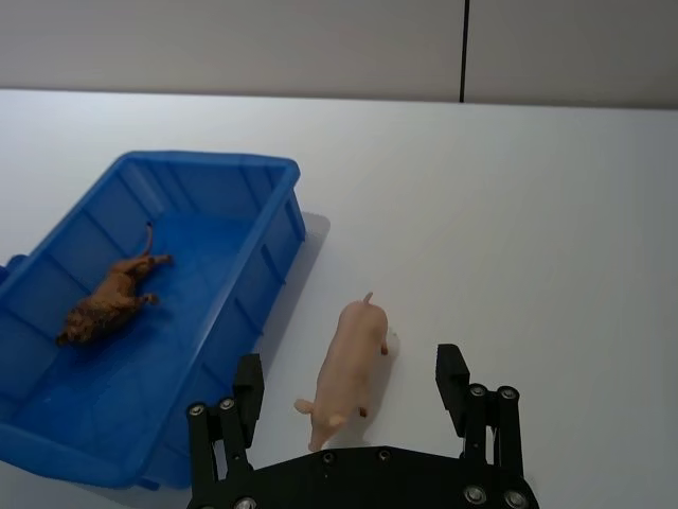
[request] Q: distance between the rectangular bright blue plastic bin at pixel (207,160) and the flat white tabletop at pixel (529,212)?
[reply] around 27.3 cm
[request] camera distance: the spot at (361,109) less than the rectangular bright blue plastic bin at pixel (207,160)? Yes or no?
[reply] no
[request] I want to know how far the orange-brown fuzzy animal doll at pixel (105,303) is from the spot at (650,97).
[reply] around 51.7 cm
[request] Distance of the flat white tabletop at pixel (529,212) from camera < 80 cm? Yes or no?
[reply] yes
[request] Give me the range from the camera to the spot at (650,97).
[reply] around 39.2 cm
